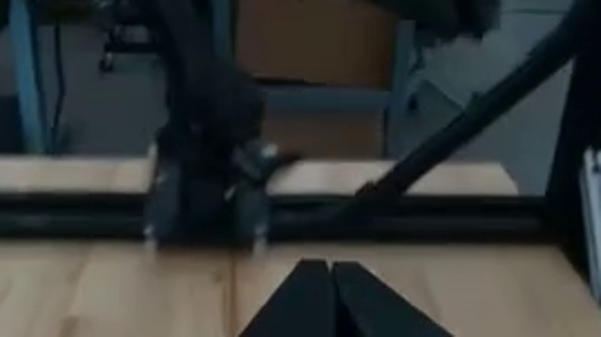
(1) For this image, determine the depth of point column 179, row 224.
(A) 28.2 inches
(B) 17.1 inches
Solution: A
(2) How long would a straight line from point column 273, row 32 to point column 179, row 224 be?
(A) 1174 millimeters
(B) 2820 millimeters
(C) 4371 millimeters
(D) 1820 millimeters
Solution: D
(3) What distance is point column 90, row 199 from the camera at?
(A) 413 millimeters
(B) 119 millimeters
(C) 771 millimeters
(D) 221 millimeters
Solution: C
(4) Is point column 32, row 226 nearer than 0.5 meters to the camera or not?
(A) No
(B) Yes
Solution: A
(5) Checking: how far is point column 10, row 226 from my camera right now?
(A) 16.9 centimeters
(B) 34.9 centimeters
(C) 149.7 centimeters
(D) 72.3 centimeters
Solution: D
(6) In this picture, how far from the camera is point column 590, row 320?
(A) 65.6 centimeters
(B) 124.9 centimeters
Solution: A
